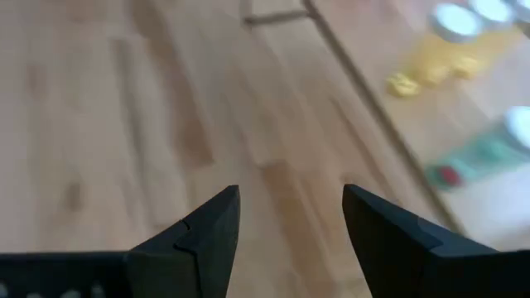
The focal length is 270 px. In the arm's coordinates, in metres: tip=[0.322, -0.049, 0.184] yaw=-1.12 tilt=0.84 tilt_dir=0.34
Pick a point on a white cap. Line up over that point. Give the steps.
White cap: at (455, 23)
Going straight down, the gripper lands at: (257, 251)
Offset right in the picture: about 0.107 m
Offset up in the picture: about 0.114 m
Picture right, in the arm's axes = (cos(yaw), sin(yaw)) = (cos(-1.12), sin(-1.12)) = (0.436, -0.900)
Picture up, in the arm's axes = (-sin(yaw), cos(yaw)) = (0.900, 0.436)
Move = offset right * picture right + offset up * picture up = 0.107 * (0.436, -0.900) + 0.114 * (0.900, 0.436) = (0.149, -0.047) m
Goal = tip + move = (0.322, -0.049) + (0.149, -0.047) = (0.471, -0.096) m
Distance to move = sqrt(0.149^2 + (-0.047)^2) = 0.156 m
Lined up before moving (within 0.02 m)? 0.156 >= 0.02, so no
